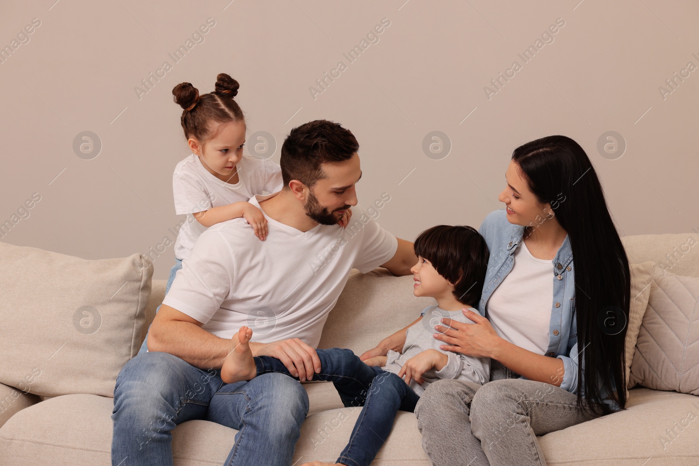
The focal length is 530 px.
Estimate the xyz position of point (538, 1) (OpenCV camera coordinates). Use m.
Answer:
(0.98, -1.20, 2.75)

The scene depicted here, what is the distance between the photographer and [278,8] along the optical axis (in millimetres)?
2814

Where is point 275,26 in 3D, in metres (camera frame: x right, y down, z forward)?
(-0.39, -1.10, 2.82)

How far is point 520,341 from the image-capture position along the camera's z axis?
165 cm

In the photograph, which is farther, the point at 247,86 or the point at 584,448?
the point at 247,86

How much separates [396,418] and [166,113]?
2.17m

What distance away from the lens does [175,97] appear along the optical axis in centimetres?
188

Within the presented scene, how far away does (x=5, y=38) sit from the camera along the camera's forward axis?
2857 millimetres

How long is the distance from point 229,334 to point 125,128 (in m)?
1.74

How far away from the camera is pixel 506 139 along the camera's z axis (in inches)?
113

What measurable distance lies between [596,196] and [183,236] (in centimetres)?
143

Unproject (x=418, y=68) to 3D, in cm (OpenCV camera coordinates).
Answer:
(37, -87, 283)

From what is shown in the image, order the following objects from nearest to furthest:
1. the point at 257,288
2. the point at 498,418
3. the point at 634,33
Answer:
the point at 498,418, the point at 257,288, the point at 634,33

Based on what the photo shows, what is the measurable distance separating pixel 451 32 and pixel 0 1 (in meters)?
2.40

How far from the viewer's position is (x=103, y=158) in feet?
9.73

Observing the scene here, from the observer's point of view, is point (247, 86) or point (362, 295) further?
point (247, 86)

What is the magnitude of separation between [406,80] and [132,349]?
6.20 ft

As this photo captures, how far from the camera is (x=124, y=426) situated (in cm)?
133

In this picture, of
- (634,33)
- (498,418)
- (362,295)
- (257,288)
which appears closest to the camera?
(498,418)

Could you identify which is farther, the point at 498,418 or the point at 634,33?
the point at 634,33

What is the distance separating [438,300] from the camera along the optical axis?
1804mm

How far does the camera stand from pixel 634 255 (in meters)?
1.96

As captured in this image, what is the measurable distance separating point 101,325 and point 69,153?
1.54 metres
